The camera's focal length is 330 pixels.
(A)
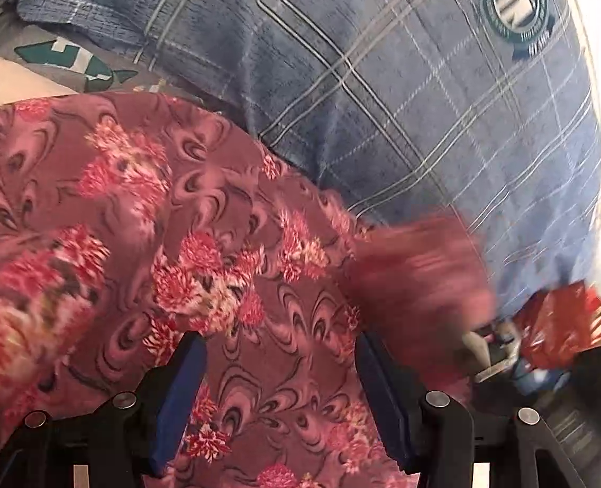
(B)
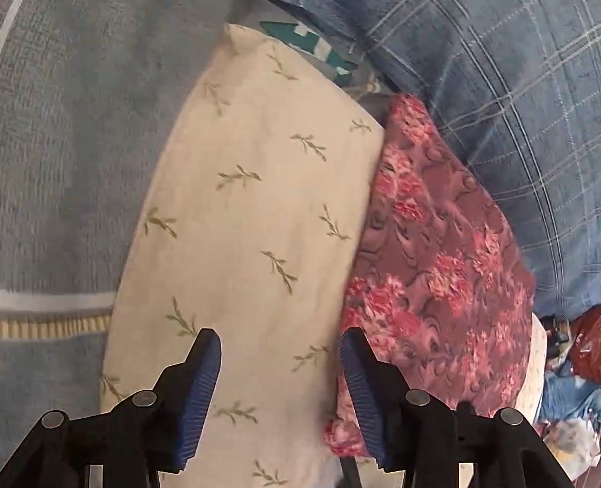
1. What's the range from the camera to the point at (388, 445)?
about 6.5 cm
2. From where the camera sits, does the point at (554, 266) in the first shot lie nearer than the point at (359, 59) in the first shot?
no
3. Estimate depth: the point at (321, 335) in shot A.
about 18.0 cm
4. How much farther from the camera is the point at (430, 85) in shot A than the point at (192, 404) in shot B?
20.8 cm
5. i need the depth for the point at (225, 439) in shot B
about 16.3 cm
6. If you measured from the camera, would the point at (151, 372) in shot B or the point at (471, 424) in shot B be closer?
the point at (471, 424) in shot B
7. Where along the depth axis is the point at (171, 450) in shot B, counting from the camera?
about 6.0 cm
